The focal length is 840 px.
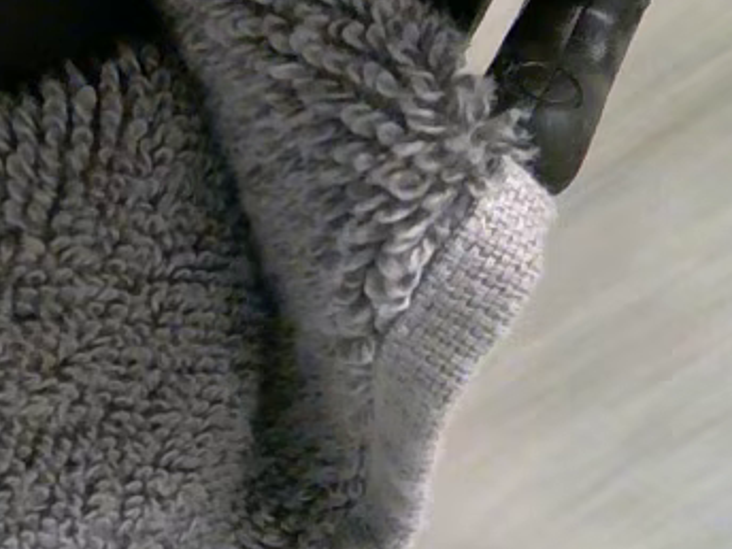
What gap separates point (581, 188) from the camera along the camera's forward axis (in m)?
0.631

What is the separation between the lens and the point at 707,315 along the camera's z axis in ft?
1.957

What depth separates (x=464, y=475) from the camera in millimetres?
641

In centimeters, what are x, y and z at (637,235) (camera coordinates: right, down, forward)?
(18.8, -2.9, 61.5)

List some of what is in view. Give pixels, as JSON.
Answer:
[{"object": "towel", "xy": [54, 362]}]

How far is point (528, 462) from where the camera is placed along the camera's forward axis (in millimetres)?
626

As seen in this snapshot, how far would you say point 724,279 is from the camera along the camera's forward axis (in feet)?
1.952

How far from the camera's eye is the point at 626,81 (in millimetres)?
628

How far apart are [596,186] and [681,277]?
0.085 metres

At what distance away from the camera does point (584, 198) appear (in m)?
0.630

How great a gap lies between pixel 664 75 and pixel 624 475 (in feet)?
0.920

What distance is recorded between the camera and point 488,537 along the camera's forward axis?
63.1cm

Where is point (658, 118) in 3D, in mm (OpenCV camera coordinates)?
(206, -112, 618)

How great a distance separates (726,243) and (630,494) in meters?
0.181

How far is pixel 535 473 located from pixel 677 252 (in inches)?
7.21
